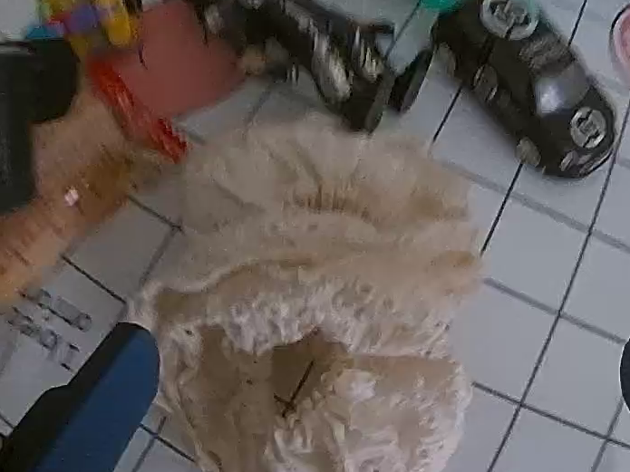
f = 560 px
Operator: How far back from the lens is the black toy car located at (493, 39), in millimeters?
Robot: 170 mm.
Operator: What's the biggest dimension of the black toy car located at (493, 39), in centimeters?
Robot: It comes to about 6.8 cm.
